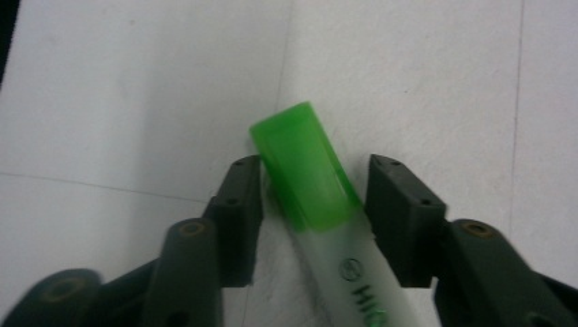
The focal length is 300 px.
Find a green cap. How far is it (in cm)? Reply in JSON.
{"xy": [311, 185], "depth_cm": 8.9}
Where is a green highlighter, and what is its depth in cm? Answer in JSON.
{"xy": [361, 293], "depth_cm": 9.6}
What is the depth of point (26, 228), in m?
0.111
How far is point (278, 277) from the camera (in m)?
0.111
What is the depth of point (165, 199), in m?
0.112
